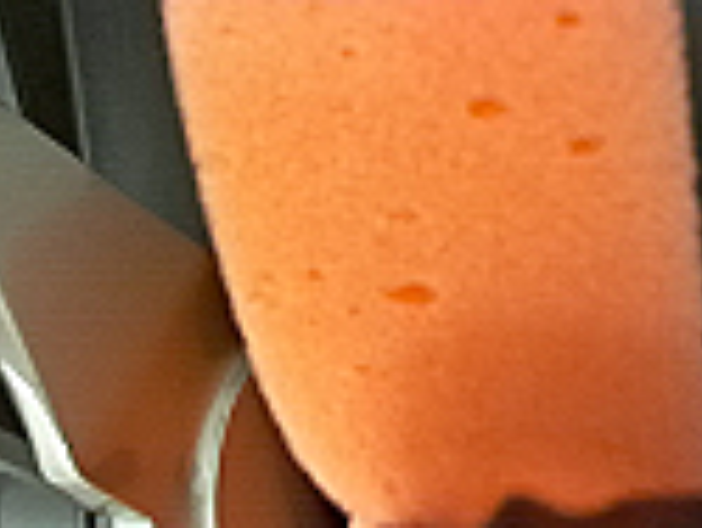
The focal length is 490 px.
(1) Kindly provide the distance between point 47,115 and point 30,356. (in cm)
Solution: 23.9 cm
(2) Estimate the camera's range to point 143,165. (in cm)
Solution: 28.4 cm
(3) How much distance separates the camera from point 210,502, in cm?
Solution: 13.3 cm
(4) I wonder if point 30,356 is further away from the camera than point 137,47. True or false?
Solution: false
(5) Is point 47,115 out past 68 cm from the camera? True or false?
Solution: false
